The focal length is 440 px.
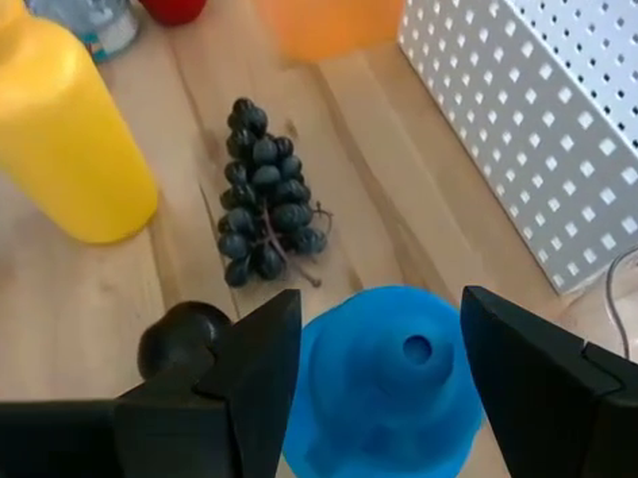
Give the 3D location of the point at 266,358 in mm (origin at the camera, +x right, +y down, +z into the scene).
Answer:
(-9, 20, 76)

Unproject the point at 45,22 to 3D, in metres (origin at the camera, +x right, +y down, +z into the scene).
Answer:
(-0.134, -0.106, 0.222)

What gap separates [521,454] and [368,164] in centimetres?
29.7

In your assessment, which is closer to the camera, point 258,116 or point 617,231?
point 617,231

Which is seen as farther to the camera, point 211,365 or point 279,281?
point 279,281

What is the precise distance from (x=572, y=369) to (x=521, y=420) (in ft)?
0.062

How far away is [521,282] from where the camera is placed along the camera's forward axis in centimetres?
31.0

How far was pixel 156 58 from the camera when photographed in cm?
40.6

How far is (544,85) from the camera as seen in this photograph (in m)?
0.254

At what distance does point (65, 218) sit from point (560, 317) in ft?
1.101

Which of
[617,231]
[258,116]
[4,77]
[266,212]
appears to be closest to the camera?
[4,77]

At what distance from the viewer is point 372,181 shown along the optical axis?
34.9 centimetres

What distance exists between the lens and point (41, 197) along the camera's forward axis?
26.6 cm

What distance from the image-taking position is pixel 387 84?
397mm

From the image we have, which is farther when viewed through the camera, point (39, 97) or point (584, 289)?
point (584, 289)

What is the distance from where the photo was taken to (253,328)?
8.2 cm

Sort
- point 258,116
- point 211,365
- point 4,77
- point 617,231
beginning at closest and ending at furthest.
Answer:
point 211,365, point 4,77, point 617,231, point 258,116

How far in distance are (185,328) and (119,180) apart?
0.346 feet

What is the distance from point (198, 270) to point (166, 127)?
13.4 centimetres

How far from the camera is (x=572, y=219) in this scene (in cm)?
26.5

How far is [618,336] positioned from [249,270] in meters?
0.257

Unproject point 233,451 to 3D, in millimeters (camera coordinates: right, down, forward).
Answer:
(-12, 30, 62)

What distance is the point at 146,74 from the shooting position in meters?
0.397
